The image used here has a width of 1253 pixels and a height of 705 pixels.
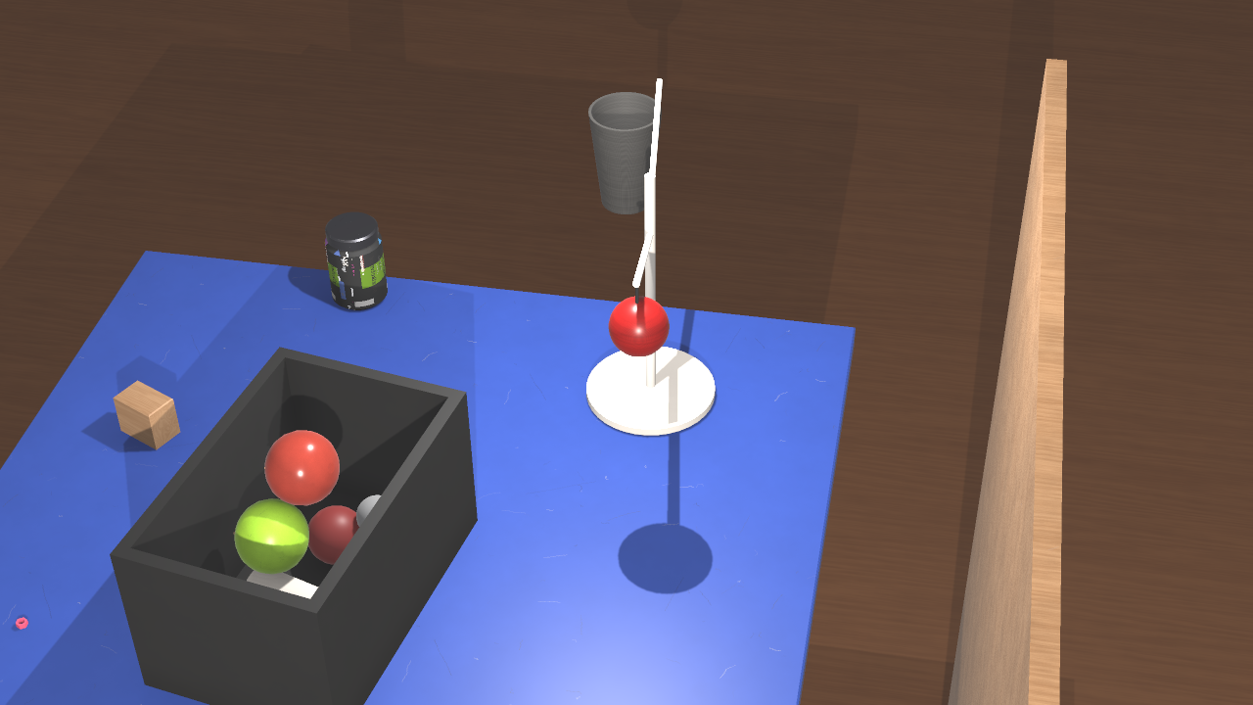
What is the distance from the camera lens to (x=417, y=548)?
1.708 metres

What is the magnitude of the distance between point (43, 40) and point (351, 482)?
2970 mm

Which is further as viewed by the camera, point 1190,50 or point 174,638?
point 1190,50

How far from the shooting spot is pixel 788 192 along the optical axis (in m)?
3.921

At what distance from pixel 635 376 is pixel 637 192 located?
201 mm

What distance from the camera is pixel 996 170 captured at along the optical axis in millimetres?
3976

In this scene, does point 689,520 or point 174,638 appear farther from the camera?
point 689,520

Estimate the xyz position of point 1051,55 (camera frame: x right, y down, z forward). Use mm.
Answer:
(1007, -703, 4351)

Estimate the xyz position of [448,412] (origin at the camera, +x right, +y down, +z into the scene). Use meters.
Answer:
(-0.166, 0.056, 1.717)

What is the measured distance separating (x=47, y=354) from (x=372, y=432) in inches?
75.79

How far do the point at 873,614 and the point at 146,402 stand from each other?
144.5 cm

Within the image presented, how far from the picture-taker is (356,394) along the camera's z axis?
1.778 meters

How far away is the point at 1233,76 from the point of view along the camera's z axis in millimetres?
4266

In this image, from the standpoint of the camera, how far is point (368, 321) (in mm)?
2099

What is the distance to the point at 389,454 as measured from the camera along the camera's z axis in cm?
181.5

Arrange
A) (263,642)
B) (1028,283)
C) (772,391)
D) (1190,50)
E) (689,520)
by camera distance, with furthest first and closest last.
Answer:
(1190,50) > (772,391) > (689,520) > (1028,283) > (263,642)

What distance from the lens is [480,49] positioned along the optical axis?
4.402 meters
